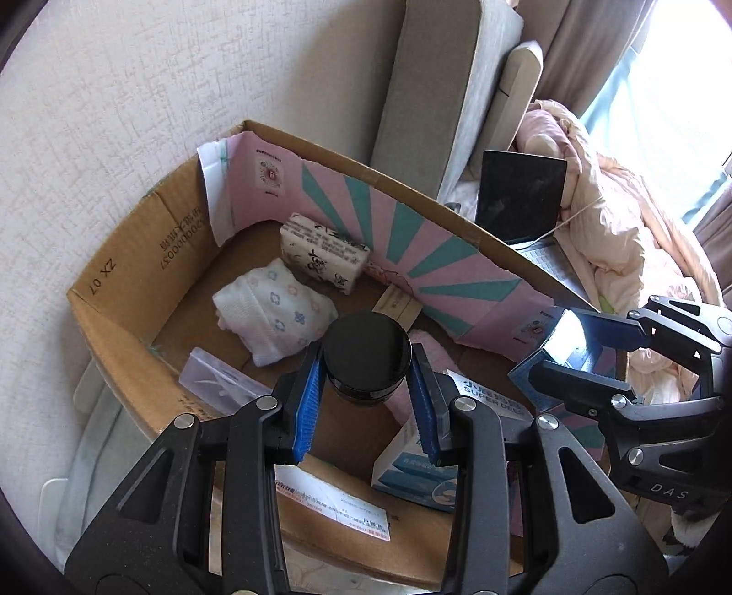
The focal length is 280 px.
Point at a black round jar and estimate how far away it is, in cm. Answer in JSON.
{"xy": [366, 359], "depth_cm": 11.1}
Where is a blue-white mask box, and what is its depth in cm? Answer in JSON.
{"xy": [417, 462], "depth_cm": 14.6}
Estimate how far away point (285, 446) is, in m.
0.066
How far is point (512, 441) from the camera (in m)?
0.065
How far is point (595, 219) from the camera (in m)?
0.591
